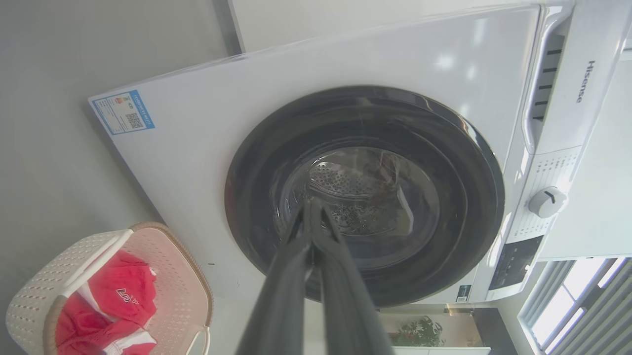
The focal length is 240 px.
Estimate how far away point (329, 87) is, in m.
0.35
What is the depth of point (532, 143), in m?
0.38
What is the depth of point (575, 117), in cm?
34.0
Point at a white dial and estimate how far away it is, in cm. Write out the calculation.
Location: (546, 201)
Edge pixels: (536, 214), (557, 188)
Span in pixels = sqrt((557 - 536)^2 + (214 - 188)^2) = 33 px
Real span: about 5.8 cm
Distance from the camera = focal length * real span / span in pixels = 240 * 5.8 / 33 = 42.2 cm
